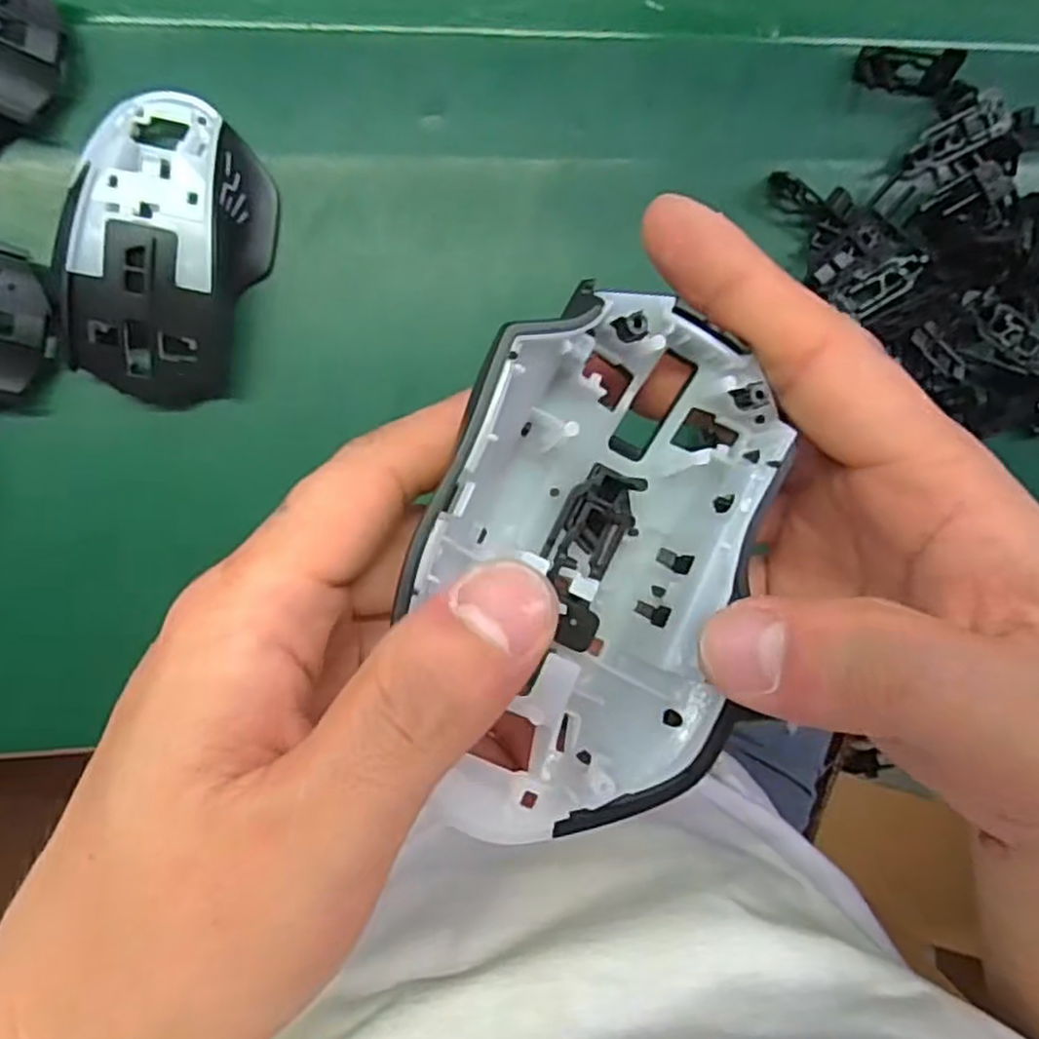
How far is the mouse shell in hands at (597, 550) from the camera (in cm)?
16.5
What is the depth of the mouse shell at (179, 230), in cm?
29.4
